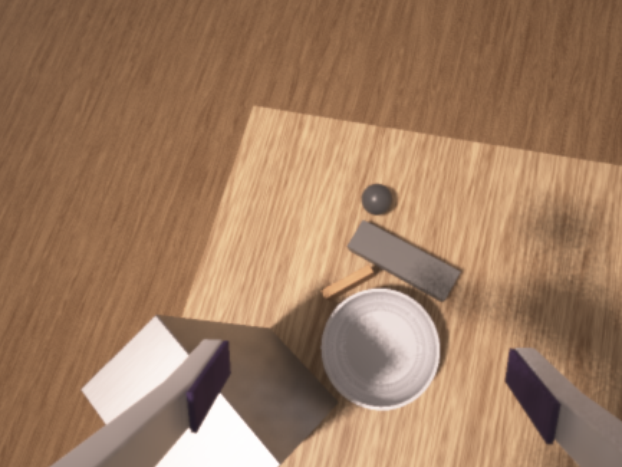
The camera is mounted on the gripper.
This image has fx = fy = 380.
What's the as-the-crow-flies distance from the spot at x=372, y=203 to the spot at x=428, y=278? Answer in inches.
Approximately 4 in
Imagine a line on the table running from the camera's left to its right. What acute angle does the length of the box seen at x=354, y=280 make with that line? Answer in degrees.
Approximately 27°
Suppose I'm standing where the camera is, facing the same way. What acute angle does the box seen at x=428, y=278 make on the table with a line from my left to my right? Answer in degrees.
Approximately 32°
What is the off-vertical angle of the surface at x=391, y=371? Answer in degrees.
Approximately 90°
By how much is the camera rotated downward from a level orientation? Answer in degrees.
Approximately 70°
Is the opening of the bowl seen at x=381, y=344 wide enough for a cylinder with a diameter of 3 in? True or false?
True
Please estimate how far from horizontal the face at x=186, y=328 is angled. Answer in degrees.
Approximately 90°
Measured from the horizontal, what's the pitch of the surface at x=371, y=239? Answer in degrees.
Approximately 0°
